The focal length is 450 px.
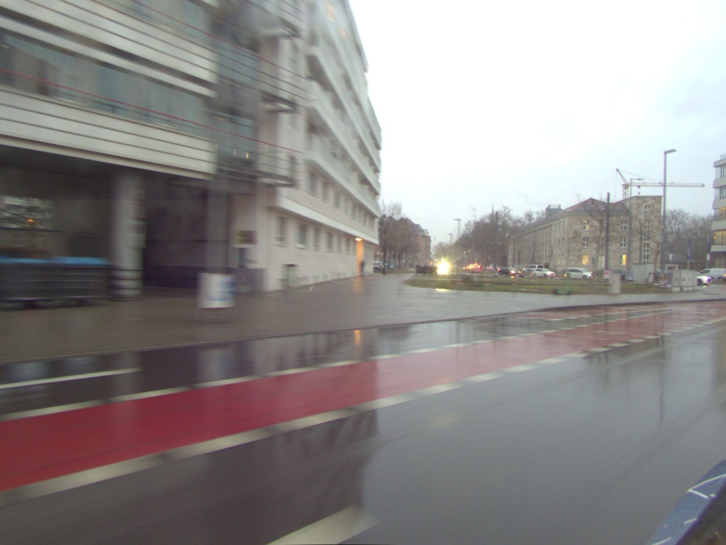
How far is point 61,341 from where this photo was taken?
826cm

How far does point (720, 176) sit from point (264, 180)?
92.9 meters

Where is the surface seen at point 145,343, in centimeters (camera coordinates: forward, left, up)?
(843, 416, -131)

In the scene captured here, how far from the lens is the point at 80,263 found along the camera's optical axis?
1258 cm

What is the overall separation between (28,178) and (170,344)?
531 inches

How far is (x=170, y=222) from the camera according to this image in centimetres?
2142

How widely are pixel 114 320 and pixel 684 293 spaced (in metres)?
29.3

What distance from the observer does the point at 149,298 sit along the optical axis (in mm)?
15565

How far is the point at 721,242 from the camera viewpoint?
83.1 m

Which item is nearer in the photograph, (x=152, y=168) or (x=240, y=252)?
(x=152, y=168)

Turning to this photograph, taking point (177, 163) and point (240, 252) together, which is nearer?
point (177, 163)

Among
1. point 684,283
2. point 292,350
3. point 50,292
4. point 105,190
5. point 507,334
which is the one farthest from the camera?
point 684,283

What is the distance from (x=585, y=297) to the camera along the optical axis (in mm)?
22029

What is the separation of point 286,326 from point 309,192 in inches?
607

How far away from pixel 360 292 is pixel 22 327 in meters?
14.0

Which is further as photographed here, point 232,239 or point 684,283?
point 684,283

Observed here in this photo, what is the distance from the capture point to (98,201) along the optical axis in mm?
22374

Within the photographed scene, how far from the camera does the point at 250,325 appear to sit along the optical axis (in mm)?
11193

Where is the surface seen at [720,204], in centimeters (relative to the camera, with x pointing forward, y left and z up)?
(8268, -6296, 1164)

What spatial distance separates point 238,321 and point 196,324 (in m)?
1.10

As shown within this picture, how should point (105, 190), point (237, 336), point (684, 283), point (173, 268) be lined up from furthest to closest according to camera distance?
point (684, 283), point (173, 268), point (105, 190), point (237, 336)

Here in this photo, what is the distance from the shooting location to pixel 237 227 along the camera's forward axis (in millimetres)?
20560

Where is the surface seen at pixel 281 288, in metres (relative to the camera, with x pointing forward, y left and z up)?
(21.96, 4.04, -0.77)
